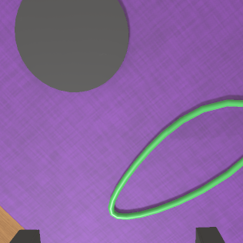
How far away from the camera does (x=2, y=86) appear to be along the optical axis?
0.926 ft

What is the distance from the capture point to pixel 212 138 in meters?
0.28

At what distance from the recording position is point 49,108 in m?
0.28

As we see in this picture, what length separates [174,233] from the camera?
309mm

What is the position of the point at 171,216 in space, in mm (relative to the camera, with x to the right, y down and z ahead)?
(48, 92, 305)

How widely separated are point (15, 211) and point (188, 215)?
0.17 m

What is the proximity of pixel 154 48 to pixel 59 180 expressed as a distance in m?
0.15

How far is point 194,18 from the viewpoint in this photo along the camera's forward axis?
0.26 m

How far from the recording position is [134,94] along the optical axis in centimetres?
27.8

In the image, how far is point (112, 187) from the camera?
0.986ft

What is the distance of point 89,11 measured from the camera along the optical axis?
260 millimetres

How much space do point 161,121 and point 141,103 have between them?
2.4 centimetres

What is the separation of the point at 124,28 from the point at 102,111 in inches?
2.84

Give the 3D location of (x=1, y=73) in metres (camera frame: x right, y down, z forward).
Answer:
(-0.103, -0.041, 0.280)
